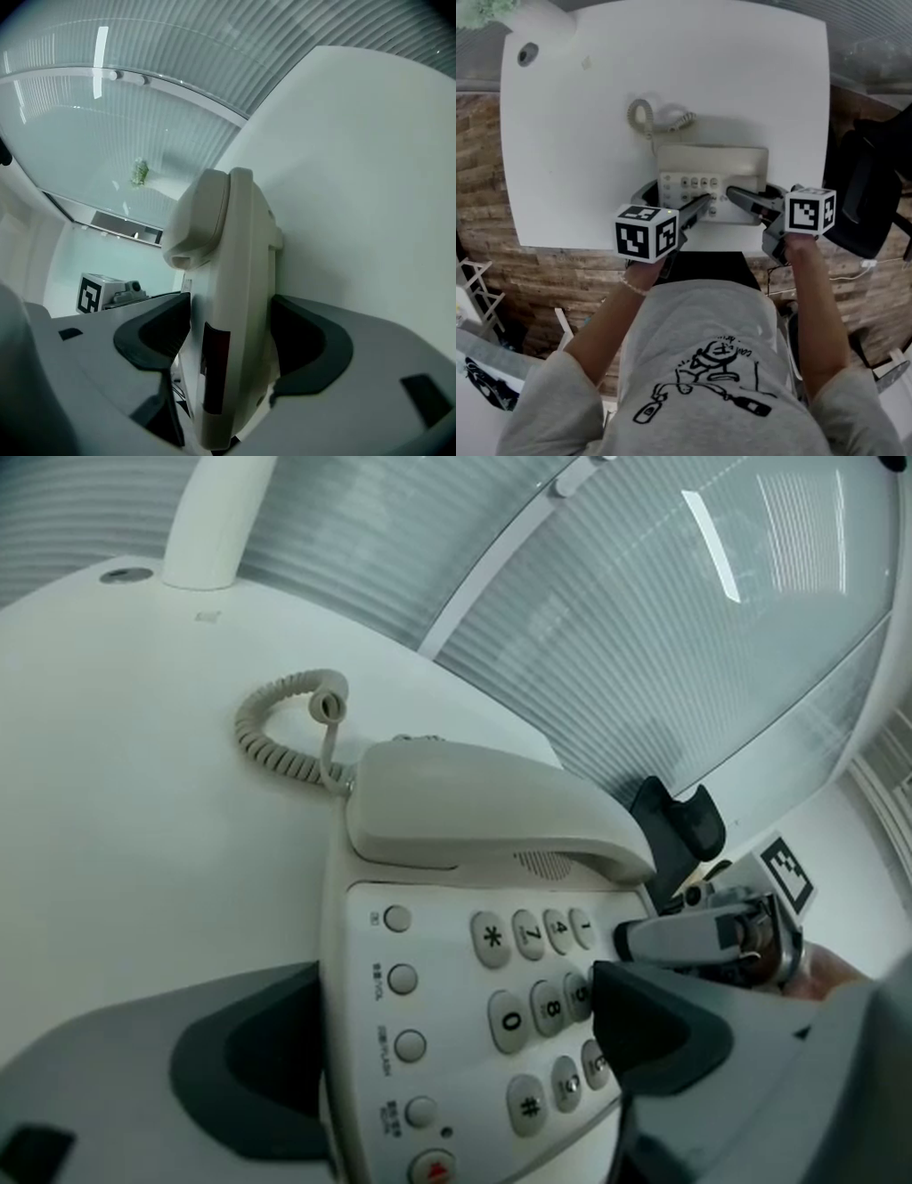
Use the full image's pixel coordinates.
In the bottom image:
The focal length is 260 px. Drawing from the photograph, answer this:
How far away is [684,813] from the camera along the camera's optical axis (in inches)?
27.92

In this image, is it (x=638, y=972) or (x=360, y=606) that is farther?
(x=360, y=606)

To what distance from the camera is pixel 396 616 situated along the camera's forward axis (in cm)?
35.5

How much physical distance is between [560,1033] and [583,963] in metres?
0.030

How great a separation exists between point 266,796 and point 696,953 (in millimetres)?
229

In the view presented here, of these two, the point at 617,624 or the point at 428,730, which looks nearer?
the point at 428,730

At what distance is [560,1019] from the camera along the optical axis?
7.6cm

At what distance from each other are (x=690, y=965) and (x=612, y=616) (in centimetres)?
55.0

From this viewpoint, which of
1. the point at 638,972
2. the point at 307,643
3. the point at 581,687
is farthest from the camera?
the point at 581,687

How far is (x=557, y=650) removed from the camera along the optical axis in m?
0.427

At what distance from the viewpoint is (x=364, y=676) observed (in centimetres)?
24.5

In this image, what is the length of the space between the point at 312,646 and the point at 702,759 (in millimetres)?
1108

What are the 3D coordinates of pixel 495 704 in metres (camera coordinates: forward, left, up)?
(0.423, -0.064, 0.192)

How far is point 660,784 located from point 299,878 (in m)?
0.979

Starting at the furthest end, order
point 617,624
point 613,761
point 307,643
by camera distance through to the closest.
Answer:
1. point 613,761
2. point 617,624
3. point 307,643

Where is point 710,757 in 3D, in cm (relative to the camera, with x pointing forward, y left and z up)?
(70.3, -88.8, 24.3)

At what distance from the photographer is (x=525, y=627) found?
1.286 ft

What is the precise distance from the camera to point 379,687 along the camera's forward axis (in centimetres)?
25.0

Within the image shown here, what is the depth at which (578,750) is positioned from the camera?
0.628 meters

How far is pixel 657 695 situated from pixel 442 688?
54.0cm

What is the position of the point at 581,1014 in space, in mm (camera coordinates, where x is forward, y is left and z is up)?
(80, -48, -74)

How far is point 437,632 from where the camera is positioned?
37.5cm

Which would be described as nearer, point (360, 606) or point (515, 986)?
point (515, 986)
